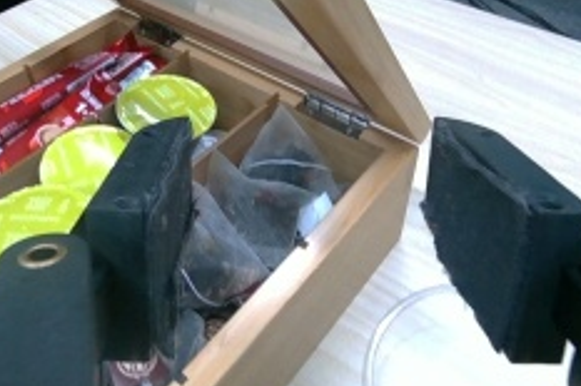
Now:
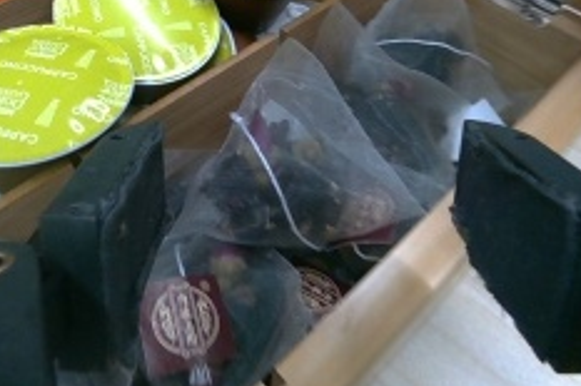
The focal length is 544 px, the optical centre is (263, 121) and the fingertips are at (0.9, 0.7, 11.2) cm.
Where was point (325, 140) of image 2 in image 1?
[217, 237]
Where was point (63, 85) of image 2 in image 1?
[52, 227]
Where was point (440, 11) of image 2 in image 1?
[289, 139]
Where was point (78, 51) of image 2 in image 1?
[58, 201]
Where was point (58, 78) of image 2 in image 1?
[48, 222]
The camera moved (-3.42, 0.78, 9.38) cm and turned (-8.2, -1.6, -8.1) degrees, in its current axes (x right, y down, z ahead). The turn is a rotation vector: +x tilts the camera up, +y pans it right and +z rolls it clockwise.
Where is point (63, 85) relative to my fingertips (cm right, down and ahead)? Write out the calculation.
Same point in image 1: (52, 227)
Lens distortion: small
Corrected for the turn = (52, 227) rotated by (8.2, 1.6, 8.1) degrees = (65, 119)
Disparity in y = 119 - 85 = 34 px
Pixels from centre = 119 - 121 = -2 px
Depth = (focal length * move down - pixels from centre * move ahead) / disparity = (544 * 0.78 - (-2) * 9.38) / 34 = (424.32 - (-18.76)) / 34 = 443.08 / 34 = 13.0 cm
Right of the camera = (x - centre x) * depth / focal length = (63 - 263) * 13.0 / 544 = -4.8 cm
Down from the camera = (y - centre y) * depth / focal length = (85 - 121) * 13.0 / 544 = -0.9 cm
Offset = (right, down, depth) - fingertips = (-4.8, -0.9, 13.0) - (0.9, 0.7, 11.2) = (-5.7, -1.6, 1.8) cm
Between the fingers? no
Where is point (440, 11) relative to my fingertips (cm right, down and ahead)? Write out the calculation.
Same point in image 1: (289, 139)
Lens distortion: small
Corrected for the turn = (289, 139) rotated by (8.2, 1.6, 8.1) degrees = (307, 66)
Disparity in x = 307 - 440 = -133 px
Pixels from centre = 307 - 263 = 44 px
Depth = (focal length * move right - pixels from centre * move ahead) / disparity = (544 * (-3.42) - 44 * 9.38) / (-133) = (-1860.48 - 412.72) / (-133) = -2273.2 / (-133) = 17.1 cm
Right of the camera = (x - centre x) * depth / focal length = (440 - 263) * 17.1 / 544 = 5.6 cm
Down from the camera = (y - centre y) * depth / focal length = (11 - 121) * 17.1 / 544 = -3.5 cm
Offset = (right, down, depth) - fingertips = (5.6, -3.5, 17.1) - (0.9, 0.7, 11.2) = (4.7, -4.2, 5.9) cm
Between the fingers? no
